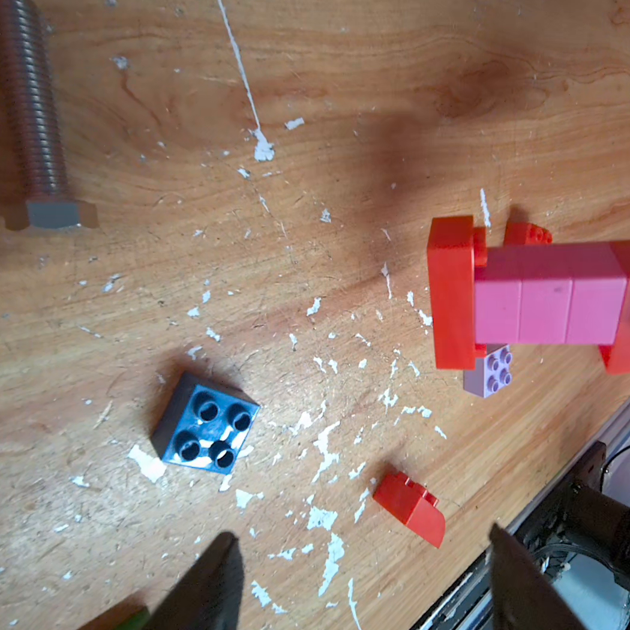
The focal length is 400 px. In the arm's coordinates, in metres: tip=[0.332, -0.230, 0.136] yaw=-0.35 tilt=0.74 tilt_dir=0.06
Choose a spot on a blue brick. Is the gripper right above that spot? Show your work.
Blue brick: pixel (210, 414)
Going straight down, the gripper lands at: (211, 417)
Gap right in the image ≈ 0.000 m
Gap up in the image ≈ 0.000 m
Image right, in the arm's axes = (cos(yaw), sin(yaw)) = (cos(-0.35), sin(-0.35)) = (0.939, -0.343)
Image up, in the arm's axes = (-sin(yaw), cos(yaw)) = (0.343, 0.939)
Move = gap right * image right + gap up * image up = 0.000 * (0.939, -0.343) + 0.000 * (0.343, 0.939) = (0.000, 0.000) m
Goal = tip + move = (0.332, -0.230) + (0.000, 0.000) = (0.332, -0.230) m
Distance to move = sqrt(0.000^2 + 0.000^2) = 0.000 m
Lined up (within 0.02 m)? 0.000 < 0.02, so yes
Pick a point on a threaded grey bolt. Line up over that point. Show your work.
Threaded grey bolt: pixel (54, 207)
Going straight down, the gripper lands at: (211, 417)
Gap right in the image ≈ -0.043 m
Gap up in the image ≈ 0.076 m
Image right, in the arm's axes = (cos(yaw), sin(yaw)) = (cos(-0.35), sin(-0.35)) = (0.939, -0.343)
Image up, in the arm's axes = (-sin(yaw), cos(yaw)) = (0.343, 0.939)
Move = gap right * image right + gap up * image up = -0.043 * (0.939, -0.343) + 0.076 * (0.343, 0.939) = (-0.014, 0.086) m
Goal = tip + move = (0.332, -0.230) + (-0.014, 0.086) = (0.318, -0.144) m
Distance to move = sqrt((-0.014)^2 + 0.086^2) = 0.087 m
Lined up before the move (within 0.02 m)? 0.087 >= 0.02, so no
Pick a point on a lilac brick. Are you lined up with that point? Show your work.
Lilac brick: pixel (490, 377)
Going straight down, the gripper lands at: (211, 417)
Gap right in the image ≈ 0.208 m
Gap up in the image ≈ -0.030 m (measured in the arm's xy plane; from this camera angle, the point appears above the landing spot)
Image right, in the arm's axes = (cos(yaw), sin(yaw)) = (cos(-0.35), sin(-0.35)) = (0.939, -0.343)
Image up, in the arm's axes = (-sin(yaw), cos(yaw)) = (0.343, 0.939)
Move = gap right * image right + gap up * image up = 0.208 * (0.939, -0.343) + (-0.030) * (0.343, 0.939) = (0.185, -0.100) m
Goal = tip + move = (0.332, -0.230) + (0.185, -0.100) = (0.517, -0.330) m
Distance to move = sqrt(0.185^2 + (-0.100)^2) = 0.210 m
Lined up (within 0.02 m)? 0.210 >= 0.02, so no
